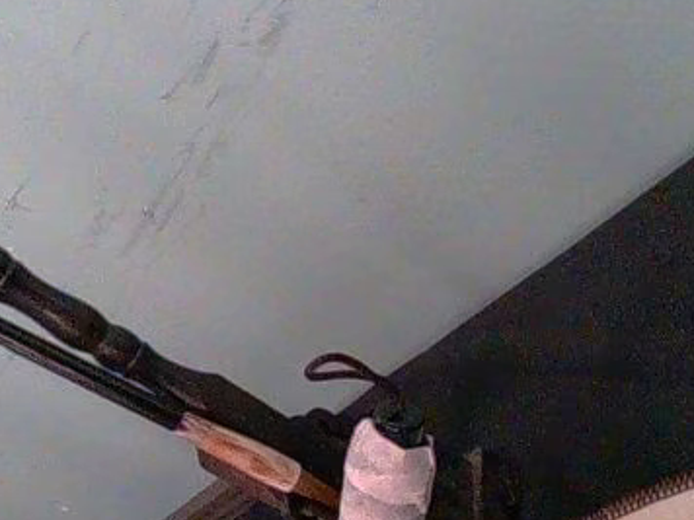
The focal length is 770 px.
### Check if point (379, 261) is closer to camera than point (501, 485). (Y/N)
N.

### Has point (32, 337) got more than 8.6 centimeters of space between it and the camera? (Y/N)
Y.

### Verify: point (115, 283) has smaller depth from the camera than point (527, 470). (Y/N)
N.

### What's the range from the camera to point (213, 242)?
40 centimeters.

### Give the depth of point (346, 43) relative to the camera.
32 centimeters.

